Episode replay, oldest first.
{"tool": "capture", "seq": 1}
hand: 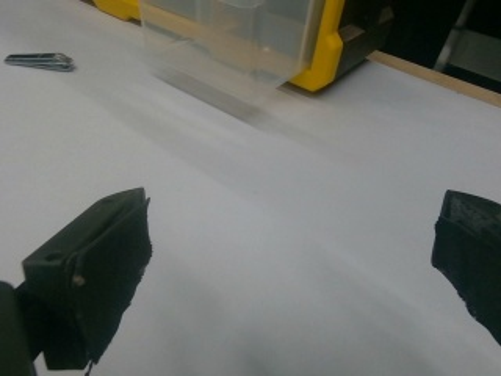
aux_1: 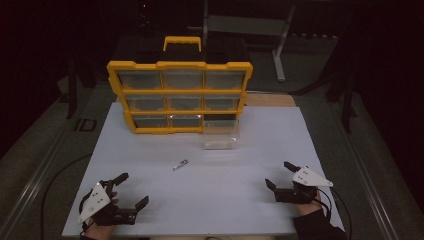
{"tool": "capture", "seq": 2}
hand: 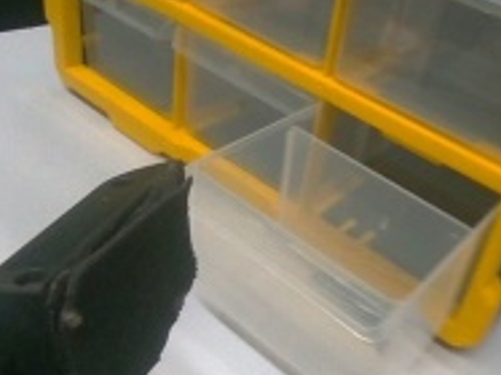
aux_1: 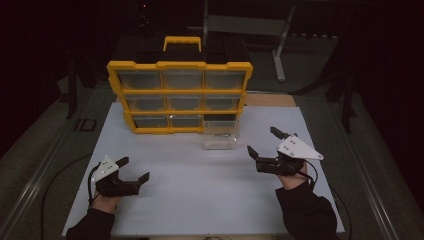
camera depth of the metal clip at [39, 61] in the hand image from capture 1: 11.7 in
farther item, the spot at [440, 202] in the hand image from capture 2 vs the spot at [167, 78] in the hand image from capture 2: The spot at [167, 78] in the hand image from capture 2
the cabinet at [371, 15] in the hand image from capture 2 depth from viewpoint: 11.3 in
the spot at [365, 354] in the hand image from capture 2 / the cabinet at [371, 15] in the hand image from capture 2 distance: 6.5 in
